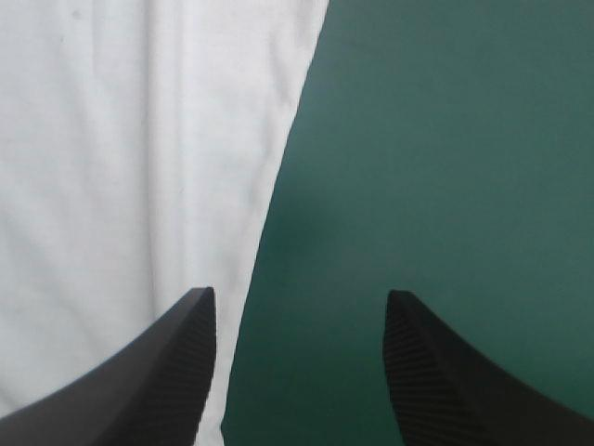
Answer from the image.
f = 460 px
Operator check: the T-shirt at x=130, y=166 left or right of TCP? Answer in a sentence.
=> The lateral correction needed for the T-shirt at x=130, y=166 is to the left.
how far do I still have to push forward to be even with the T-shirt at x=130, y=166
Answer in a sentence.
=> Counting only the direction the gripper points, the T-shirt at x=130, y=166 is ahead of the jaw tips by 13.2 centimetres.
